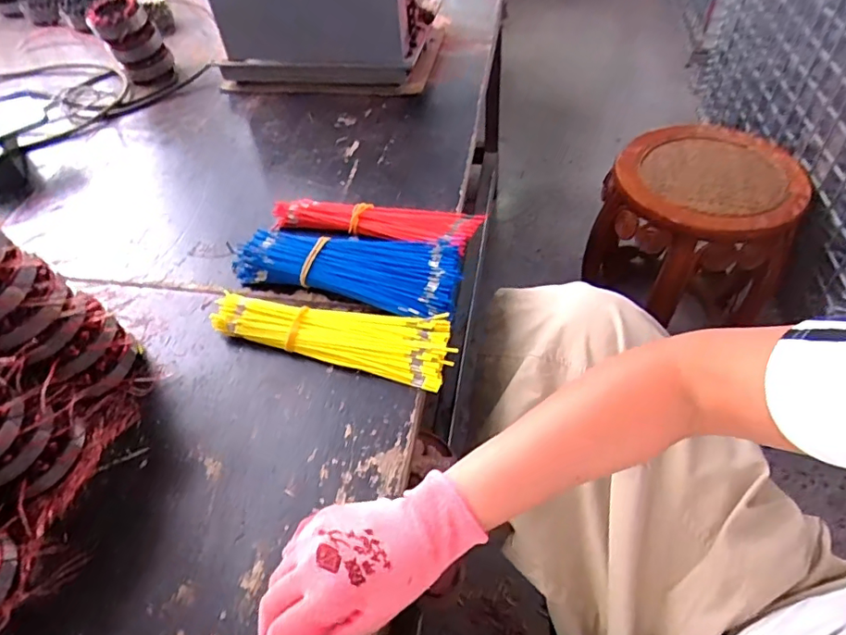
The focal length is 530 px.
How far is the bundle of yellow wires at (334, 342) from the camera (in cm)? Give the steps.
Opposite edges: (217, 299), (453, 363)
Actual size ≈ 24.5 cm
Size in the image = √((453 - 217)² + (363 - 299)²) = 245 px
Distance = focal length × actual size / size in the image = 530 × 24.5 / 245 = 53.0 cm
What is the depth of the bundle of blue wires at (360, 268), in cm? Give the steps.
Opposite edges: (232, 265), (460, 281)
Actual size ≈ 24.9 cm
Size in the image = √((460 - 232)² + (281 - 265)²) = 229 px
Distance = focal length × actual size / size in the image = 530 × 24.9 / 229 = 57.6 cm
